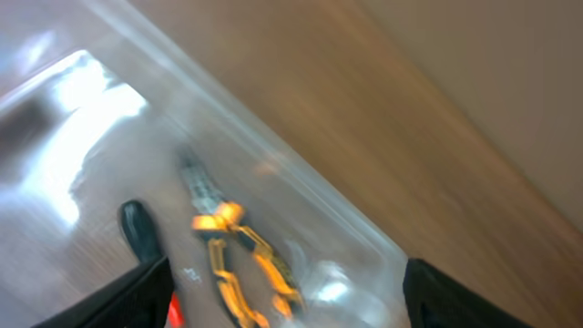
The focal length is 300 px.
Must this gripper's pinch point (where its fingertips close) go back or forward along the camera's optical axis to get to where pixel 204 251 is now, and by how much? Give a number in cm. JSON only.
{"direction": "forward", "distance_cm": 13.6}

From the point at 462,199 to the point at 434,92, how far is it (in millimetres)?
130

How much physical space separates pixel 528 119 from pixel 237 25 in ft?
1.078

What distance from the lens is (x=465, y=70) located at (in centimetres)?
33.7

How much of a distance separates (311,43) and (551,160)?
11.85 inches

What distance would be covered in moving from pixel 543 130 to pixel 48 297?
471 mm

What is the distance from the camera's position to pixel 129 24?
26.0 cm

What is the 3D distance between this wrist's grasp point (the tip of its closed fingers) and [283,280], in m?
0.160

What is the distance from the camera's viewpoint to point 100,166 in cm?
22.5

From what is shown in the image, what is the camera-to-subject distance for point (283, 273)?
24.4 cm

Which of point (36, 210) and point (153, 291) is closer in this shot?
point (153, 291)

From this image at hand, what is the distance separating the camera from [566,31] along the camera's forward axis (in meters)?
0.254

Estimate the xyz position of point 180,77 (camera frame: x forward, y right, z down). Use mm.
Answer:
(262, -96, -76)

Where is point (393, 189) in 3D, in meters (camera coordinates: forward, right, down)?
(0.302, 0.107, 0.027)

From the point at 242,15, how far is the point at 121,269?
0.253 m

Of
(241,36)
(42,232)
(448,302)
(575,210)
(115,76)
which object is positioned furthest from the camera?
(575,210)

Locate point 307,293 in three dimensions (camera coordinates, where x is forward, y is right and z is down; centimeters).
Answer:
(24.7, 1.6, 11.0)

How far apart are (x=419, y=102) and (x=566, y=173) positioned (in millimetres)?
181

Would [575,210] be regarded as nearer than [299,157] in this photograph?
No

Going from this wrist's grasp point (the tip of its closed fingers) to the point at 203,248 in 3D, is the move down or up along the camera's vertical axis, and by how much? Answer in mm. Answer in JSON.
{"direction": "down", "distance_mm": 32}

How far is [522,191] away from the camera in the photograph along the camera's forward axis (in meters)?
0.359

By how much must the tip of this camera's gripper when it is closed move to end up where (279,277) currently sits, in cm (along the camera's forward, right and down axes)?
(14.7, -0.8, 5.9)

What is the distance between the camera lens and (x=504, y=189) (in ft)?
1.149

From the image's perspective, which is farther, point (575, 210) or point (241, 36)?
point (575, 210)

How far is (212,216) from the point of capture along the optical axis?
0.787 feet

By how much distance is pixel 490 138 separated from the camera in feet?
1.194

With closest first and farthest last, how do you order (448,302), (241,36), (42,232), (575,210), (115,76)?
(448,302), (42,232), (115,76), (241,36), (575,210)
